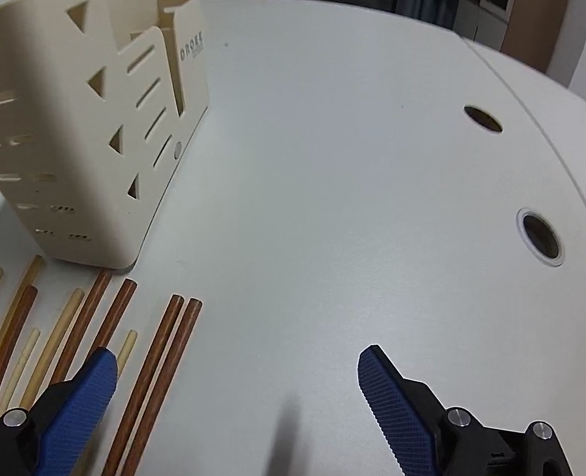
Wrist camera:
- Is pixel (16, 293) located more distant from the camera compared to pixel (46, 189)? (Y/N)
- Y
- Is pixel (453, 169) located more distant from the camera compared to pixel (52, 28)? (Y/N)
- Y
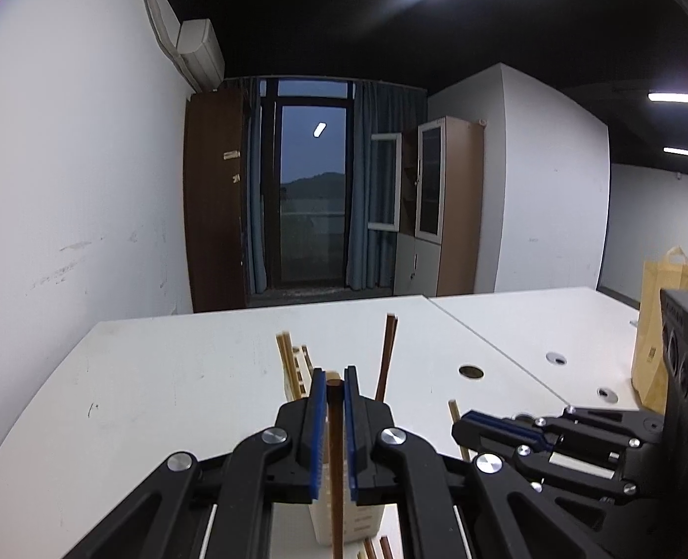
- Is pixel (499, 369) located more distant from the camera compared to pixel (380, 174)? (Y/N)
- N
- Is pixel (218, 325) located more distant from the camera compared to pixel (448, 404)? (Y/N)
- Y
